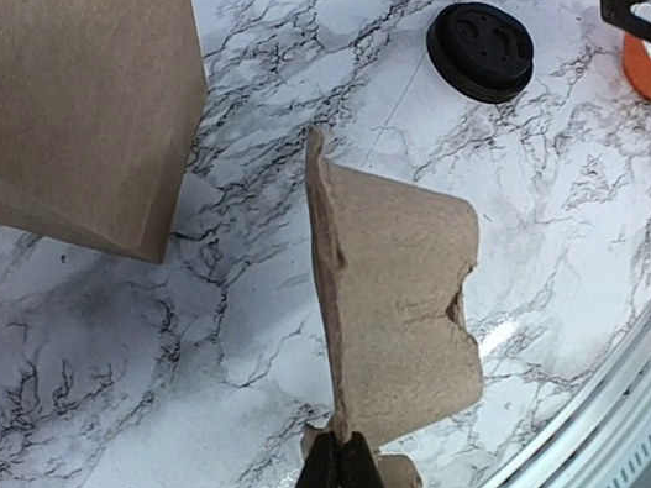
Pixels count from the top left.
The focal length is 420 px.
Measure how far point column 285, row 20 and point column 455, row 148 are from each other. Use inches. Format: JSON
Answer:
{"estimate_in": 6.1}
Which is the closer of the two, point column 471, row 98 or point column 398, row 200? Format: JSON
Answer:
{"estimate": "point column 398, row 200"}
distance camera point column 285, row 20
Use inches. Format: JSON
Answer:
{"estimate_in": 10.9}
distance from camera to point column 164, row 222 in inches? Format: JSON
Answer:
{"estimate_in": 8.8}
